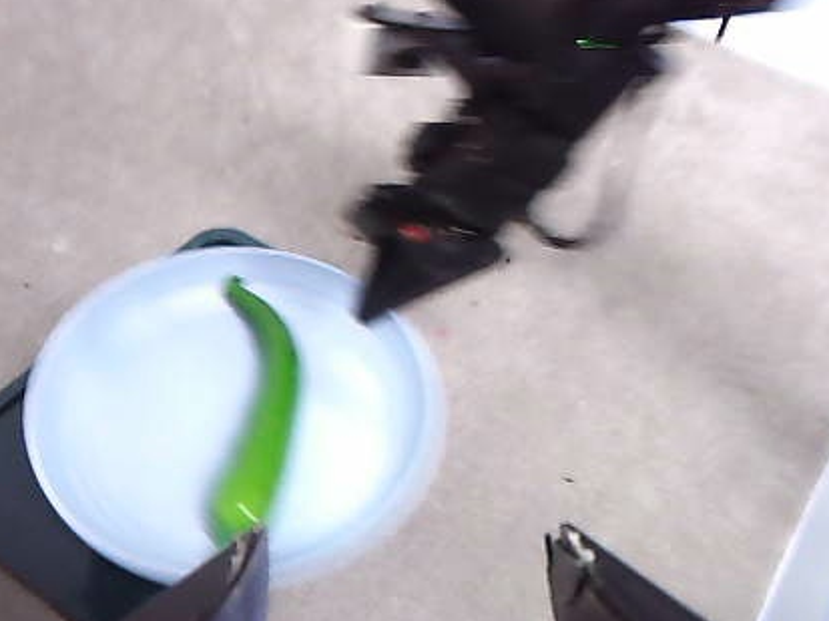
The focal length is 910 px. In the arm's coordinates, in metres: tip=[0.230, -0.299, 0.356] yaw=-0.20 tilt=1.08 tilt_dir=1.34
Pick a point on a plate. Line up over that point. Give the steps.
Plate: at (137, 412)
Going straight down, the gripper lands: below the image
Gap right in the image ≈ -0.126 m
Gap up in the image ≈ 0.227 m
Image right, in the arm's axes = (cos(yaw), sin(yaw)) = (cos(-0.20), sin(-0.20)) = (0.980, -0.199)
Image up, in the arm's axes = (-sin(yaw), cos(yaw)) = (0.199, 0.980)
Move = gap right × image right + gap up × image up = -0.126 × (0.980, -0.199) + 0.227 × (0.199, 0.980) = (-0.078, 0.248) m
New position = tip + move = (0.230, -0.299) + (-0.078, 0.248) = (0.152, -0.051) m
Distance to move = √((-0.078)² + 0.248²) = 0.260 m
Already lined up (within 0.02 m)? 0.260 ≥ 0.02, so no
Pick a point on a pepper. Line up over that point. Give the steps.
Pepper: at (259, 417)
Going straight down, the gripper lands: below the image
Gap right in the image ≈ -0.063 m
Gap up in the image ≈ 0.227 m
Image right, in the arm's axes = (cos(yaw), sin(yaw)) = (cos(-0.20), sin(-0.20)) = (0.980, -0.199)
Image up, in the arm's axes = (-sin(yaw), cos(yaw)) = (0.199, 0.980)
Move = gap right × image right + gap up × image up = -0.063 × (0.980, -0.199) + 0.227 × (0.199, 0.980) = (-0.017, 0.235) m
New position = tip + move = (0.230, -0.299) + (-0.017, 0.235) = (0.213, -0.064) m
Distance to move = √((-0.017)² + 0.235²) = 0.236 m
Already lined up (within 0.02 m)? 0.236 ≥ 0.02, so no
